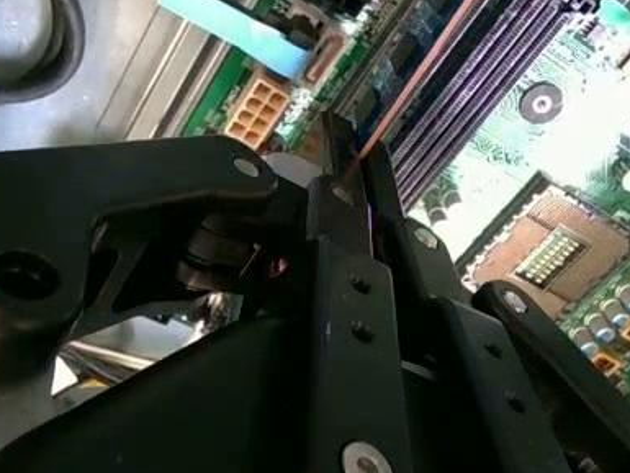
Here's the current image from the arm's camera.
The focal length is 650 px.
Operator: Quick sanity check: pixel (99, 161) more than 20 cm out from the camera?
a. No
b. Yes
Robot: a
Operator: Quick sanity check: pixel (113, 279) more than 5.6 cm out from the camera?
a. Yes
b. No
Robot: a
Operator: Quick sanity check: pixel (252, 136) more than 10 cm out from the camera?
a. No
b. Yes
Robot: b
